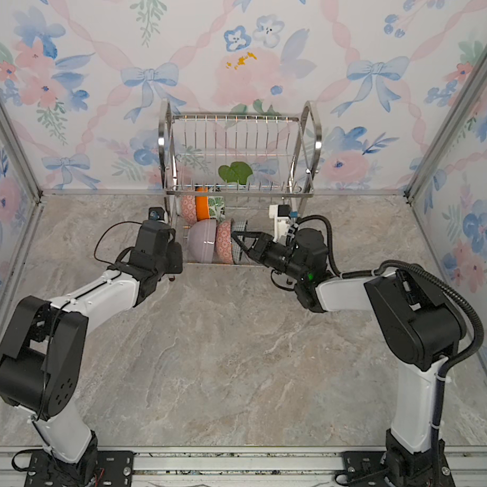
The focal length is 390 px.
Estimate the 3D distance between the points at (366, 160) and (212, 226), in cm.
55.9
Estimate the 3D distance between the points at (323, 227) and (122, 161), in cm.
62.6
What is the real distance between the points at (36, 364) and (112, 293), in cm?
15.0
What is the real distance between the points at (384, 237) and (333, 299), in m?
0.50
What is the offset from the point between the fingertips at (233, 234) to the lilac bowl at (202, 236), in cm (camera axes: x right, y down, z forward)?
-7.3, 0.6, 0.1
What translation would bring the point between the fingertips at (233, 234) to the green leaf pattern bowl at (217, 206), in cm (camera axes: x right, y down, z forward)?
-2.9, -7.9, 17.6
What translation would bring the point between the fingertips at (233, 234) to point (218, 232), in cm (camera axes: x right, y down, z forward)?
-3.4, -0.5, 1.1
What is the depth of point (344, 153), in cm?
116.1
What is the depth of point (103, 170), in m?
1.21
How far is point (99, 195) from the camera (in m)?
1.23
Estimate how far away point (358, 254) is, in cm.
109.0
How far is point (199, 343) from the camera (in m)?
0.93
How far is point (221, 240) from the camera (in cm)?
94.4
